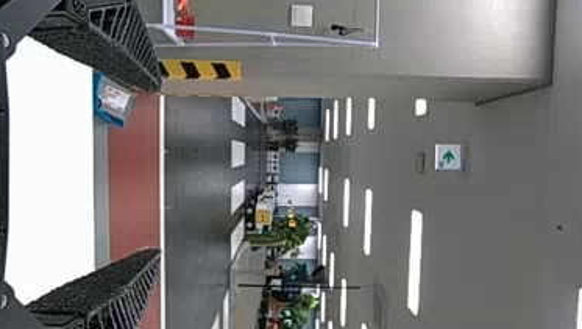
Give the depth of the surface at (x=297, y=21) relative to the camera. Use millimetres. Estimated at 2015 mm.
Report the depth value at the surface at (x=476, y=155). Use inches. Estimated at 112 in.
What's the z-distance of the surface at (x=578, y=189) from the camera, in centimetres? It's 183 cm away.
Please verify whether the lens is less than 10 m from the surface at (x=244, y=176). yes
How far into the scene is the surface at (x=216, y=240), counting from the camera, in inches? 209 in or so.
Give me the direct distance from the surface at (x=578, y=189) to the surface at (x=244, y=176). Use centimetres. They're about 701 cm apart.
